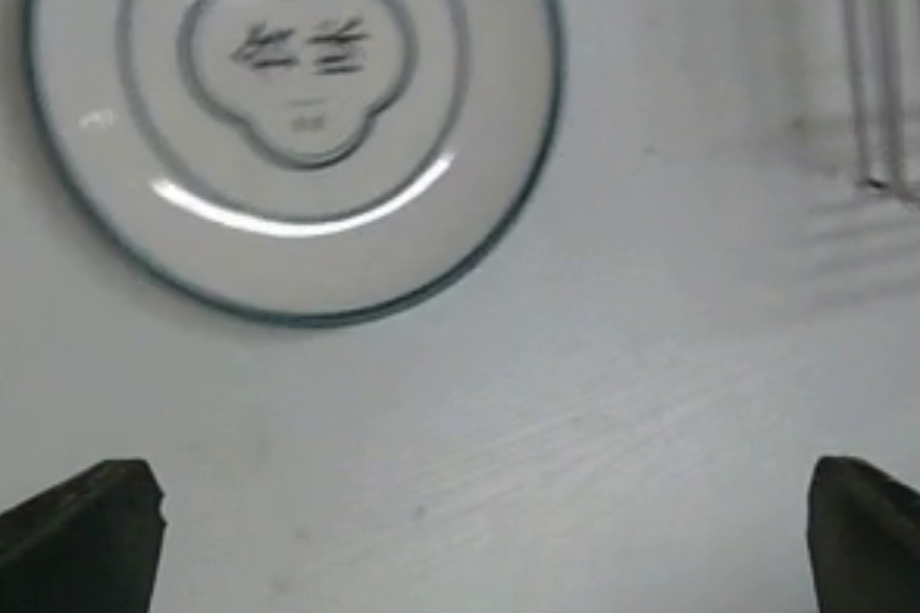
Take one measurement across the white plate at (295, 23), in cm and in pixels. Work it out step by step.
Real size ≈ 17.8 cm
Edge pixels: (29, 43), (558, 43)
Size in the image = 558 − 29 = 529 px
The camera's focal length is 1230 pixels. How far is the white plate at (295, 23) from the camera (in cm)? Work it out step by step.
Depth = focal length × real size ÷ size in the image = 1230 × 17.8 ÷ 529 = 41.4 cm
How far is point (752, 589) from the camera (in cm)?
52.5
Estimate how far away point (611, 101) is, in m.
0.466
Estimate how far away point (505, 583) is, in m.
0.475
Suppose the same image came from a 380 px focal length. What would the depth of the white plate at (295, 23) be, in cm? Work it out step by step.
Depth = focal length × real size ÷ size in the image = 380 × 17.8 ÷ 529 = 12.8 cm
